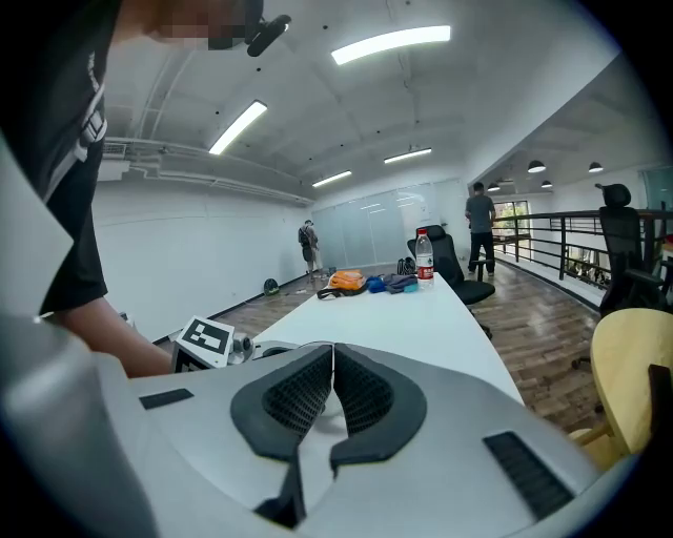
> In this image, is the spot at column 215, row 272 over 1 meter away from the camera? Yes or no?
Yes
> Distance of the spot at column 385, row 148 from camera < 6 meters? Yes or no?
Yes
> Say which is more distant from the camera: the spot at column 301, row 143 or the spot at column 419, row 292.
spot at column 301, row 143
